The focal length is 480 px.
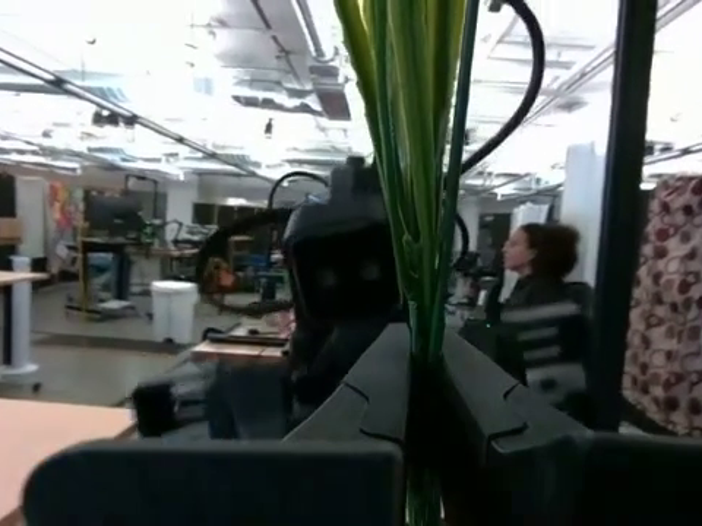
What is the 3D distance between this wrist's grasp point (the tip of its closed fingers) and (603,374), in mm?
573

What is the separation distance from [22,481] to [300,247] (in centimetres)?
87.5

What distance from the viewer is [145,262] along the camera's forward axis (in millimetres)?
5298

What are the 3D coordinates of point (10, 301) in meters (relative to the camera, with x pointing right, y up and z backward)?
(-2.403, -0.276, -3.447)

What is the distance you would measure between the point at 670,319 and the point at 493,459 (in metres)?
3.55

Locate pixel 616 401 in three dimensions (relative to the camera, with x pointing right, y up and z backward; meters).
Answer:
(0.336, -0.175, -0.577)

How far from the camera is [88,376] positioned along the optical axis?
12.057ft

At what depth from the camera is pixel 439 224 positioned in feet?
0.30

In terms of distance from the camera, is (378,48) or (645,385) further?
(645,385)

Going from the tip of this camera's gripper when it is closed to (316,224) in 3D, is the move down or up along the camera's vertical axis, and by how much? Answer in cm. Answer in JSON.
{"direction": "up", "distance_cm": 3.5}

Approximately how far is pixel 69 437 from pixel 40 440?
0.159ft

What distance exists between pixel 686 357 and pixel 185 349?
13.251 ft

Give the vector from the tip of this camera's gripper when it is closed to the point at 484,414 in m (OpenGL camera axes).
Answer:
(0.003, -0.001, 0.044)

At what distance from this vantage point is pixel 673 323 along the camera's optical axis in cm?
289.6

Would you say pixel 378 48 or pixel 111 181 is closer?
pixel 378 48

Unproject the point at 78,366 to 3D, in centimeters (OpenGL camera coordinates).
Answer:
(-218.6, -83.1, -388.7)

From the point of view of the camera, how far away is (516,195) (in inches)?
180.34

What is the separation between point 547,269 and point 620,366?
153.2cm

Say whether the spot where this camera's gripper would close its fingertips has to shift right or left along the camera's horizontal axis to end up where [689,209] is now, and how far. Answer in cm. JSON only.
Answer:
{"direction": "right", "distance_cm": 212.2}

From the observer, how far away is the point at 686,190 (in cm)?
291.1

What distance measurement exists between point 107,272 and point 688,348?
17.446 feet

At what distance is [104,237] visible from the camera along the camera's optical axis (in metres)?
5.21

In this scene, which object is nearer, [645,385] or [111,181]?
[645,385]

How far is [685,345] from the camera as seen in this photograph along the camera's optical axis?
2748 mm

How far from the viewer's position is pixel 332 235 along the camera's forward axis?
0.19 m

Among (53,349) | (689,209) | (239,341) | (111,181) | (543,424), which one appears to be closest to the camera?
(543,424)

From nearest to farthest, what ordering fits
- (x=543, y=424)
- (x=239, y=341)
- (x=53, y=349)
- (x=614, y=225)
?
1. (x=543, y=424)
2. (x=614, y=225)
3. (x=239, y=341)
4. (x=53, y=349)
